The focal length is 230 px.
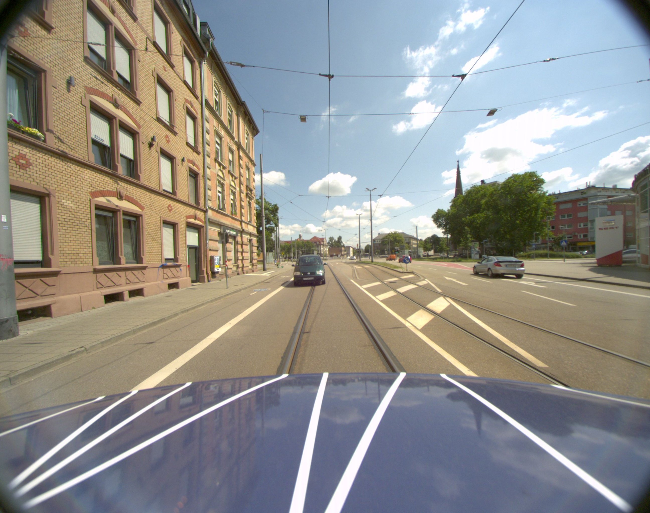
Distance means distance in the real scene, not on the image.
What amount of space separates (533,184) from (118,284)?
218 feet

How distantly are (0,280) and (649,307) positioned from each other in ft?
52.0

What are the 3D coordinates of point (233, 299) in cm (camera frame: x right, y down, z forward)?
(-401, 175, 984)

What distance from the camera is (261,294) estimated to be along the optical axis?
10.8m

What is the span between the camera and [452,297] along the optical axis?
8232 millimetres

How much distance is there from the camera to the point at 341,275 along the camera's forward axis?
19.0 m

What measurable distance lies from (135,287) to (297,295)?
6.23 m

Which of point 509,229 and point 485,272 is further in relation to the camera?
point 509,229

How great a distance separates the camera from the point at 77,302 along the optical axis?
669 cm

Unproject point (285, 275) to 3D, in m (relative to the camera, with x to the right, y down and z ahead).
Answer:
(-3.82, 1.57, 21.16)

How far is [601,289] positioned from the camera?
9992mm

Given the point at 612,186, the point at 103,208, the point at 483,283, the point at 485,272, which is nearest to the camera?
the point at 103,208

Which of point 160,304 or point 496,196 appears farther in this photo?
point 496,196

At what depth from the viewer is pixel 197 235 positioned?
13.8 metres

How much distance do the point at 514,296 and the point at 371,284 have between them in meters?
5.98

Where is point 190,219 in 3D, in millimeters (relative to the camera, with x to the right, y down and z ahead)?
(-7399, -2169, 12448)

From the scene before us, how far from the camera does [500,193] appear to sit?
1993 inches

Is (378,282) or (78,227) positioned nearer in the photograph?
(78,227)

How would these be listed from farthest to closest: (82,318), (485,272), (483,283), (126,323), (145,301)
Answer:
(485,272), (483,283), (145,301), (82,318), (126,323)

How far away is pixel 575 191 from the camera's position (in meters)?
62.6

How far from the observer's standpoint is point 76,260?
6.73 m

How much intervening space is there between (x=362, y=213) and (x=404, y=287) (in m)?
57.1

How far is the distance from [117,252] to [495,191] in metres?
62.7
